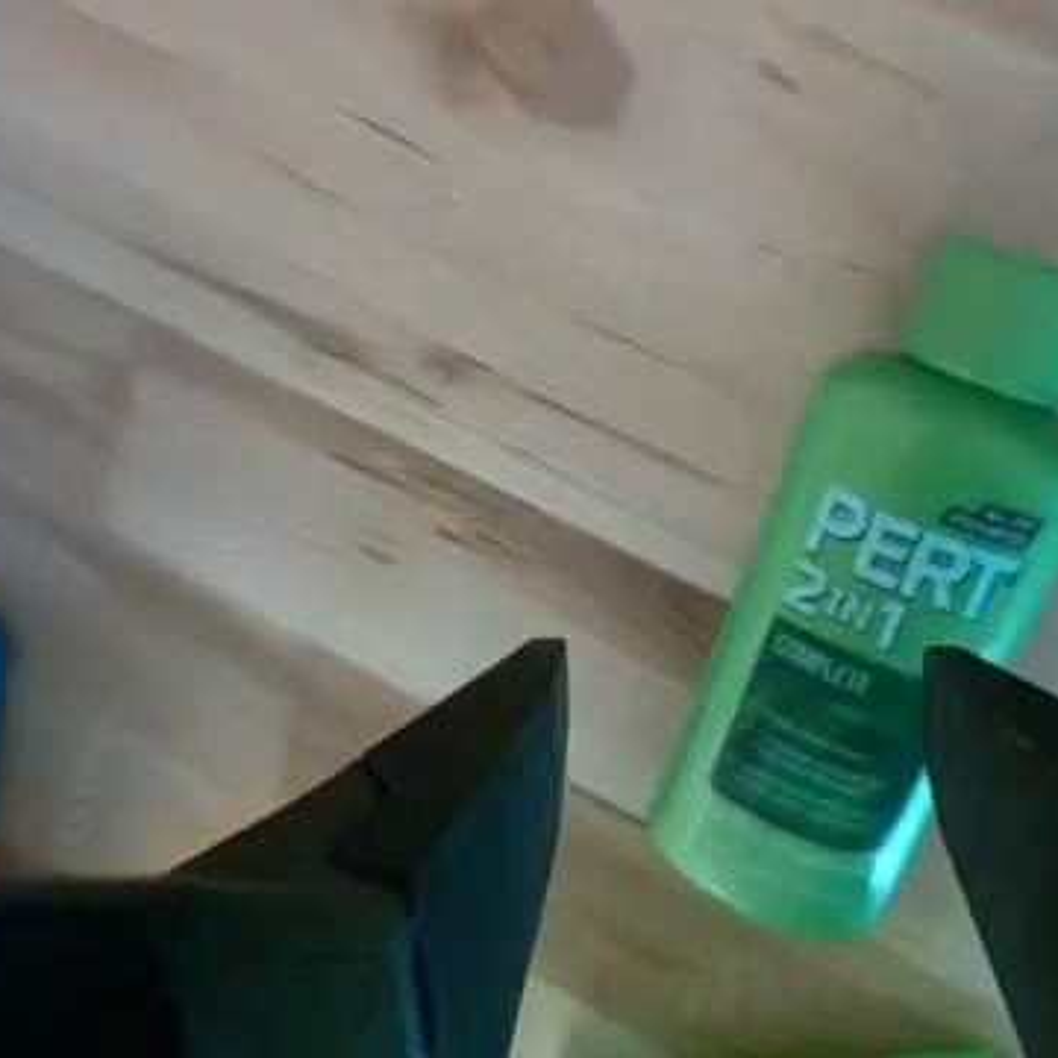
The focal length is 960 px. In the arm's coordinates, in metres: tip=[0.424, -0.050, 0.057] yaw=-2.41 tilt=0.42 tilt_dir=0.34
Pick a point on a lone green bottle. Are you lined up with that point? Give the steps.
Lone green bottle: pixel (880, 683)
Spot straight below the gripper: (792, 666)
Offset right in the picture ≈ 0.011 m
Offset up in the picture ≈ -0.001 m
Picture right, in the arm's axes = (cos(yaw), sin(yaw)) = (cos(-2.41), sin(-2.41)) = (-0.744, -0.668)
Picture up, in the arm's axes = (-sin(yaw), cos(yaw)) = (0.668, -0.744)
Move = offset right * picture right + offset up * picture up = 0.011 * (-0.744, -0.668) + (-0.001) * (0.668, -0.744) = (-0.009, -0.007) m
Target = tip + move = (0.424, -0.050) + (-0.009, -0.007) = (0.415, -0.057) m
Length of the move = sqrt((-0.009)^2 + (-0.007)^2) = 0.011 m
Lined up (within 0.02 m)? 0.011 < 0.02, so yes
